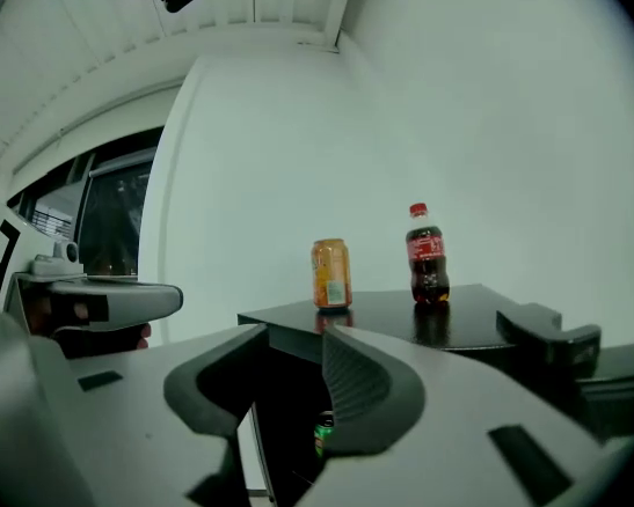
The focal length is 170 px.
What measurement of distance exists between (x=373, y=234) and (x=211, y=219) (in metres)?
0.599

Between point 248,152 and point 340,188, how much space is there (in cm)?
39.6

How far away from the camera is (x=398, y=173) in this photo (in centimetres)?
67.2

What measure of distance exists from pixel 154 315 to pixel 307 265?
491mm

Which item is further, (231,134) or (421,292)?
(231,134)

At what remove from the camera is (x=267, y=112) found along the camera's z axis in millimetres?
633

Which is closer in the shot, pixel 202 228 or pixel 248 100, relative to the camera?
pixel 202 228

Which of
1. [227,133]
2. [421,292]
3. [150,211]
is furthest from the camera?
[227,133]

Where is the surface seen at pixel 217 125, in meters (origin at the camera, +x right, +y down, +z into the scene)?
(-0.434, -0.571, 0.580)

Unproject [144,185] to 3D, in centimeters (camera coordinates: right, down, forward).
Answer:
(-103.7, -39.8, 70.7)

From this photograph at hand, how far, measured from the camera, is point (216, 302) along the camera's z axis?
511 mm

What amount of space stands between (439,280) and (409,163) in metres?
0.574

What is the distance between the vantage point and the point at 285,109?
2.144 ft

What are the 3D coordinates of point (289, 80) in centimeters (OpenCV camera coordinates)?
(-12.8, -95.1, 68.8)

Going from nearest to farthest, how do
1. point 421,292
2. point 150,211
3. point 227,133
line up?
point 421,292 → point 150,211 → point 227,133

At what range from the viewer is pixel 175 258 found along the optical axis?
0.496 m

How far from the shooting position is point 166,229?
1.632 ft

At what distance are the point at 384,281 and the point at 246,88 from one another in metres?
1.138

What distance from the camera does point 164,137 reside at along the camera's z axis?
50.1 centimetres

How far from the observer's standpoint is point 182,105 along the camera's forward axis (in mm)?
533

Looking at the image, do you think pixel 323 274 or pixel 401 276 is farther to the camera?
pixel 401 276

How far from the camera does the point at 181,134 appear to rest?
537 mm

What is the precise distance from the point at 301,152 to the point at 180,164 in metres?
0.514
